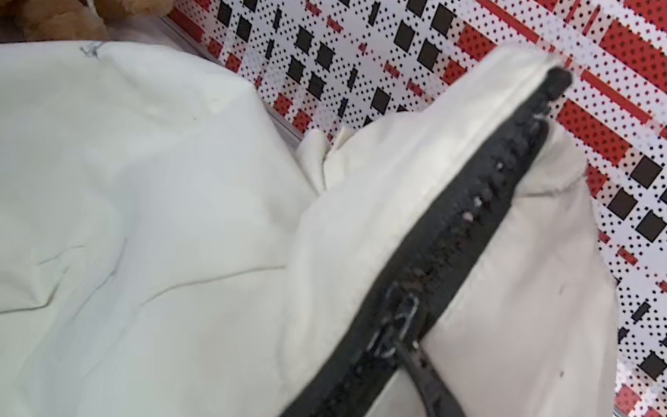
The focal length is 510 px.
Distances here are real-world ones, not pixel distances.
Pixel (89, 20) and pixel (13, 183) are 0.230 m apart.
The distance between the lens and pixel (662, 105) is 0.363 m.
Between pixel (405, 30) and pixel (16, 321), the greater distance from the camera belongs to pixel (405, 30).
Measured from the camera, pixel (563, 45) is 0.407 m away.
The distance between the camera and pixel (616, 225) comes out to 0.406 m.
